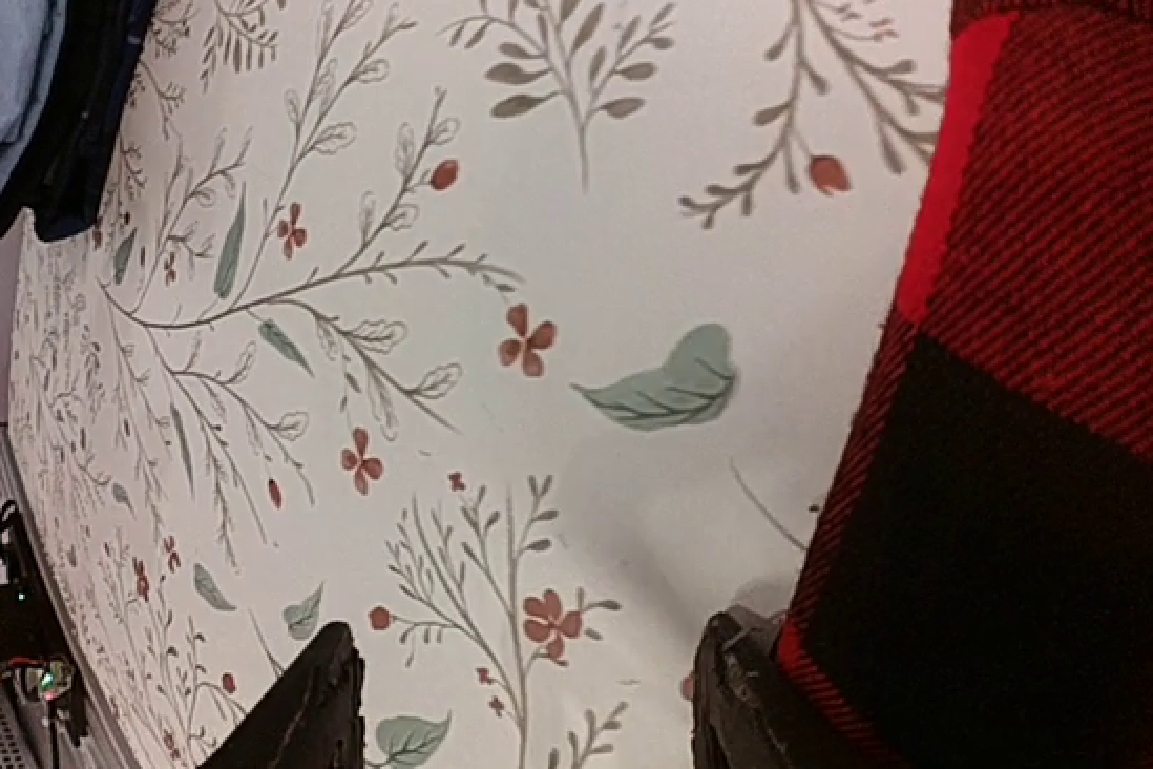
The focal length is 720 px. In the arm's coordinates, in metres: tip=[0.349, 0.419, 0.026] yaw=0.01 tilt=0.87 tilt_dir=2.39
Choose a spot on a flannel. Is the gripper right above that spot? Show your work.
Flannel: pixel (983, 631)
Where the gripper would land: (605, 616)
Error right in the image ~ 0.060 m
Error up in the image ~ 0.009 m (as if seen from straight overhead; perspective puts the point's pixel below the landing spot)
Image right, in the arm's axes = (cos(yaw), sin(yaw)) = (cos(0.01), sin(0.01)) = (1.000, 0.010)
Image up, in the arm's axes = (-sin(yaw), cos(yaw)) = (-0.010, 1.000)
Move = error right * image right + error up * image up = 0.060 * (1.000, 0.010) + 0.009 * (-0.010, 1.000) = (0.060, 0.010) m
Target = tip + move = (0.349, 0.419) + (0.060, 0.010) = (0.409, 0.429) m
Distance to move = sqrt(0.060**2 + 0.010**2) = 0.061 m
Lined up (within 0.02 m)? 0.061 >= 0.02, so no
